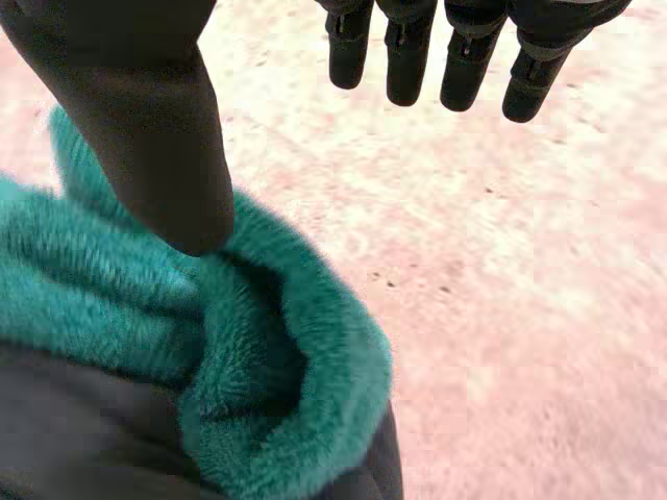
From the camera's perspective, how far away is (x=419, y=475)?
1.906 ft

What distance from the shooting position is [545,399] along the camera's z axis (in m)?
0.56

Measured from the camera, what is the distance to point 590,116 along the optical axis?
52.8cm

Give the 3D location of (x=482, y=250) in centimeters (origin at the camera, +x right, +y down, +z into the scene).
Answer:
(20.4, 0.5, 55.0)

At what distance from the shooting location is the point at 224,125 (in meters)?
0.56

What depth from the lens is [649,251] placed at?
53.7cm

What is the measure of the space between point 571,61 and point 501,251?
25.9 centimetres

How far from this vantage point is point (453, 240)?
0.55m

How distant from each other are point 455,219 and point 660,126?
284 millimetres

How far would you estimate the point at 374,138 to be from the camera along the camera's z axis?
1.794 feet

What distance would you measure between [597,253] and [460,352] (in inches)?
8.84

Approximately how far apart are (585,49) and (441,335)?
41.7 cm

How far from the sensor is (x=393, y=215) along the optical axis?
21.80 inches

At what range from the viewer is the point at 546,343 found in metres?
0.56

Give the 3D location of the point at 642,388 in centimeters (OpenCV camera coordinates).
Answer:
(42.3, 19.2, 55.1)

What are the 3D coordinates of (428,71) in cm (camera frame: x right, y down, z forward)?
(12.9, -23.0, 53.5)

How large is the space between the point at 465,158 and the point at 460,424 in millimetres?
366

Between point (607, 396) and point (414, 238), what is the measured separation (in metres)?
0.34
